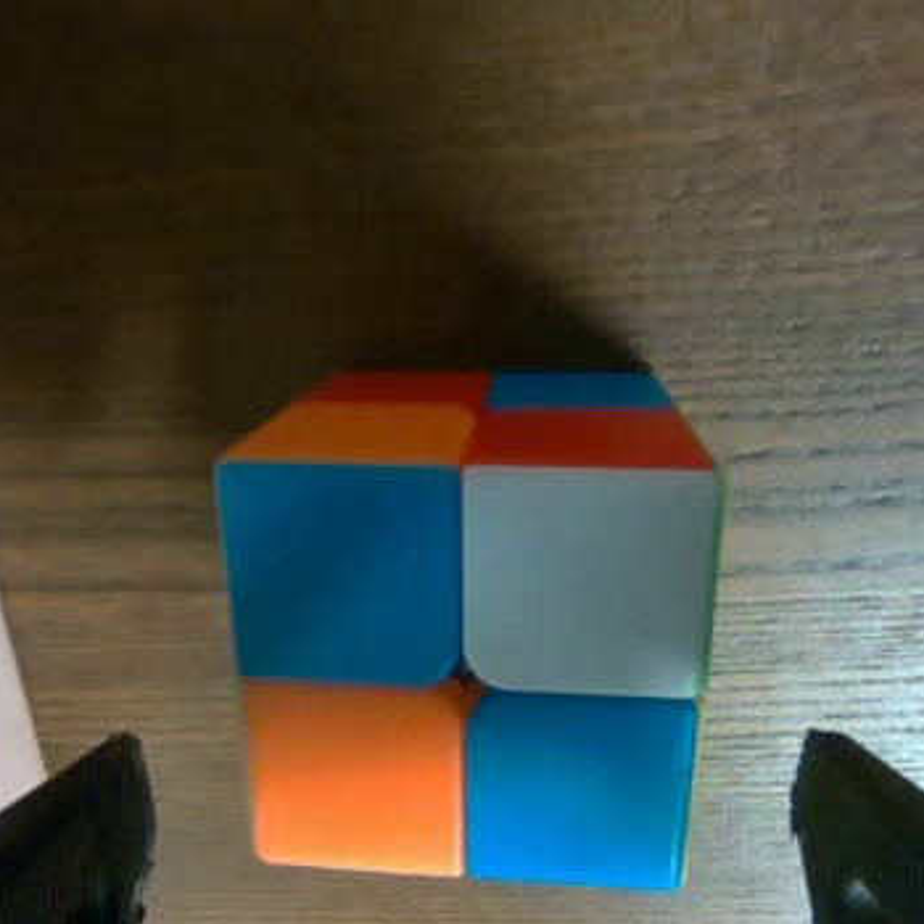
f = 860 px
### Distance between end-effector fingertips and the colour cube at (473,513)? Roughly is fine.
3 centimetres

